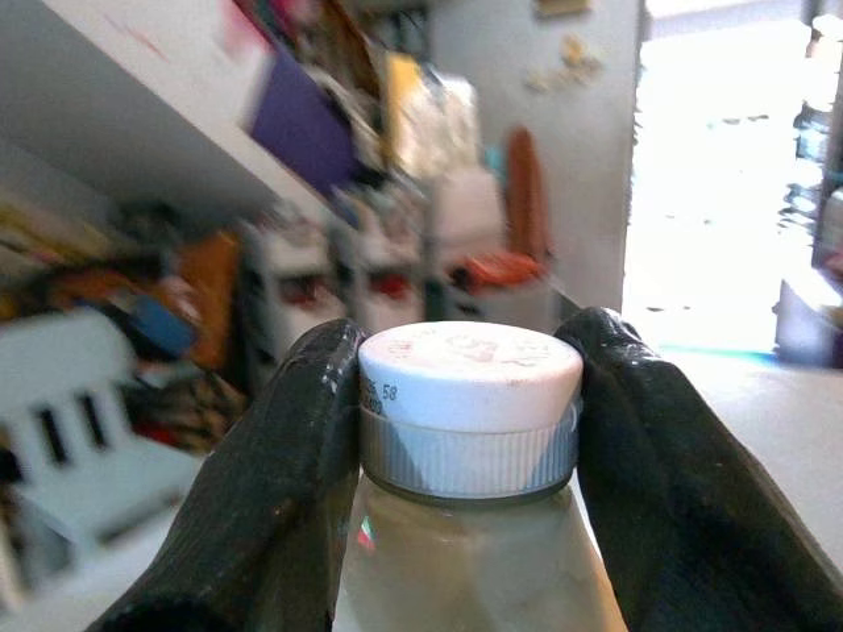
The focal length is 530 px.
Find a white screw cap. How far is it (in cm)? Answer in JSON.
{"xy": [469, 383], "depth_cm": 7.3}
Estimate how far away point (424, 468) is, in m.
0.075
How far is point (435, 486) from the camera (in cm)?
7.5
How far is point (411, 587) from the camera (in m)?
0.082
